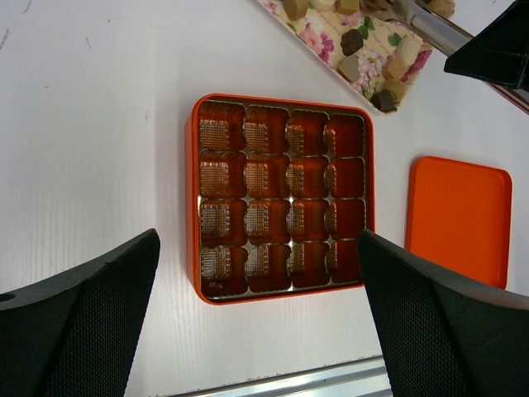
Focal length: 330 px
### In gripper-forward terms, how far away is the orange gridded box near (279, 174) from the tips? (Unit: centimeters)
~15.1 cm

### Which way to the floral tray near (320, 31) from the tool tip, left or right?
right

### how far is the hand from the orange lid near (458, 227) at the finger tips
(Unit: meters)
~0.397 m

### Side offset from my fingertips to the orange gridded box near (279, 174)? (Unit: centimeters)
2.0 cm right

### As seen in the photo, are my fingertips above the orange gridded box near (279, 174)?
no

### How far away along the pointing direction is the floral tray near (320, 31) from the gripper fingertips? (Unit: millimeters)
~302 mm

